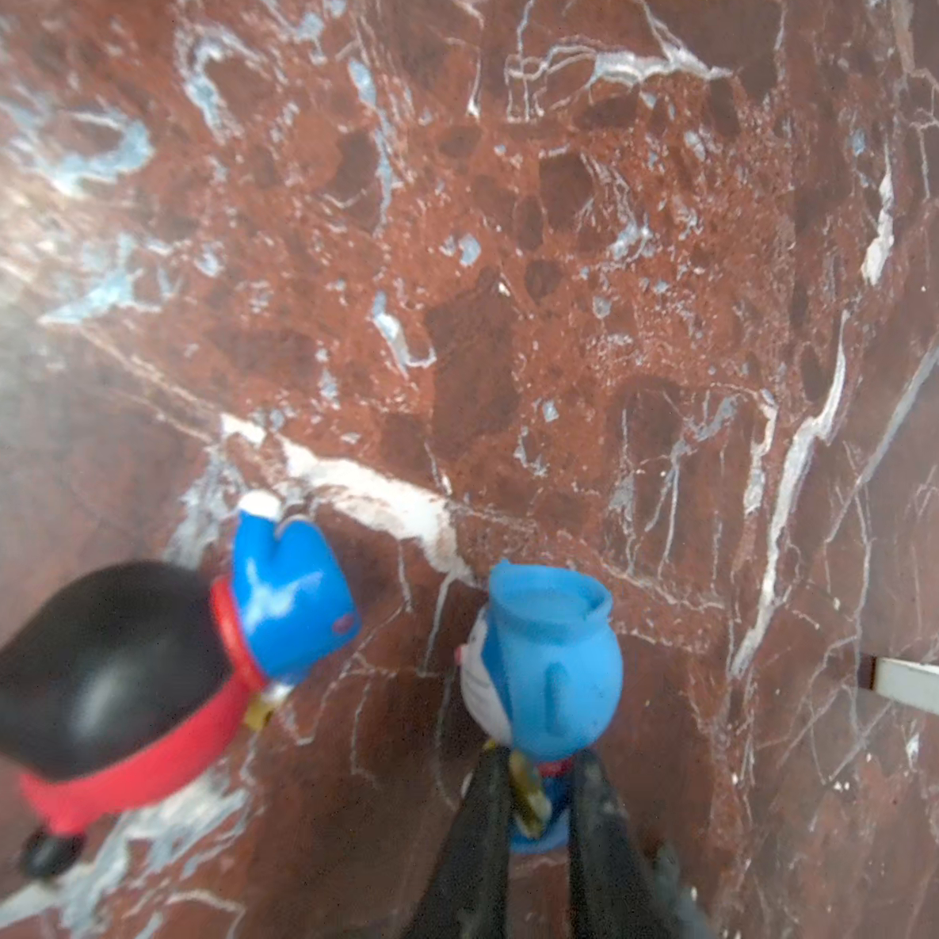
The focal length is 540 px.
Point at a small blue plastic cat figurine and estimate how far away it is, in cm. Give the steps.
Position in the image: (285, 610)
Opposite edges: (239, 506), (309, 668)
Span in pixels = √((309 − 239)² + (668 − 506)²) = 176 px
Real span ≈ 2.5 cm
Depth = focal length × real span ÷ span in pixels = 540 × 2.5 ÷ 176 = 7.7 cm
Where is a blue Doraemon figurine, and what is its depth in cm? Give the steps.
Position in the image: (539, 659)
Opposite edges: (470, 713), (620, 694)
Span in pixels = √((620 − 470)² + (713 − 694)²) = 151 px
Real span ≈ 2.6 cm
Depth = focal length × real span ÷ span in pixels = 540 × 2.6 ÷ 151 = 9.3 cm
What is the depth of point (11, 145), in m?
0.08
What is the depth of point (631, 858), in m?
0.07
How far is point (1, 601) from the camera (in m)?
0.08
